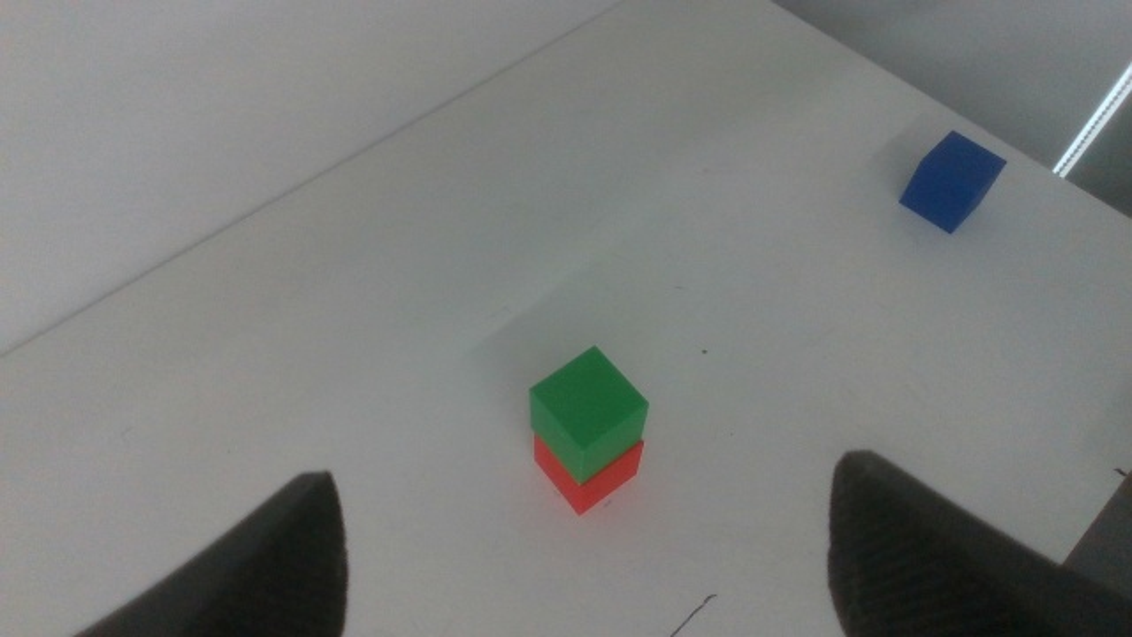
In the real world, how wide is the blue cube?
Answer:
5.4cm
